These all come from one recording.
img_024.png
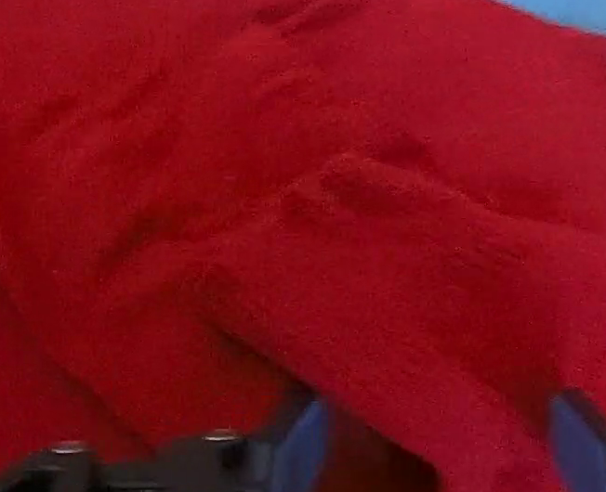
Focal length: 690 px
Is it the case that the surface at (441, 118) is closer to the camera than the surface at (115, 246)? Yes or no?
No.
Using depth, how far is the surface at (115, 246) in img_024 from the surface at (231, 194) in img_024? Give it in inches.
1 in.
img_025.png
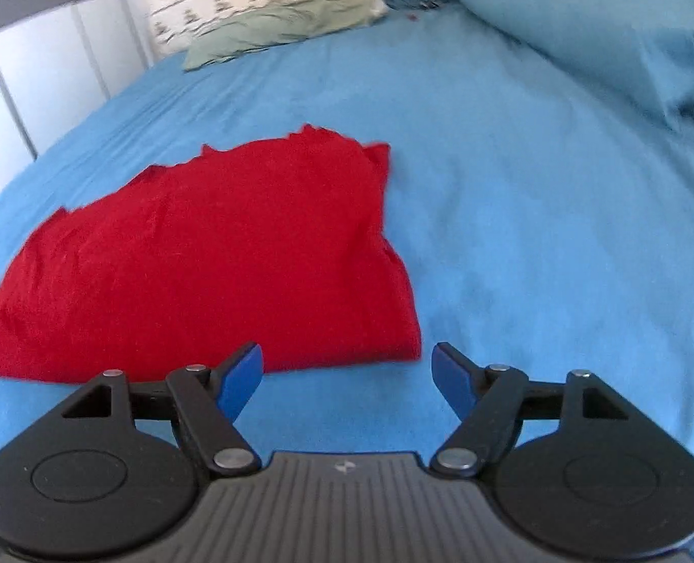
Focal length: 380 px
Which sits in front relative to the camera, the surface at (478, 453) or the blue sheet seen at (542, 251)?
The surface at (478, 453).
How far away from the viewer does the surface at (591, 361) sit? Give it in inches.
5 in.
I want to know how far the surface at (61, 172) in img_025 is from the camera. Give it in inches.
21 in.
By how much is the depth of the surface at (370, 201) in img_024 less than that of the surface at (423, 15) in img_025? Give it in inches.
28 in.
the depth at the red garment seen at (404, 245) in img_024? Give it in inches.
6 in.
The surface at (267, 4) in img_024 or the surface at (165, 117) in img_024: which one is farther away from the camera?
The surface at (267, 4) in img_024.
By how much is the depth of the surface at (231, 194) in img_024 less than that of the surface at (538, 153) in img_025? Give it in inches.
4 in.
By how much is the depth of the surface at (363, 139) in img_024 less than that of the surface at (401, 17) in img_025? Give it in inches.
28 in.
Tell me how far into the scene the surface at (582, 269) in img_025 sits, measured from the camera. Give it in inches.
7 in.
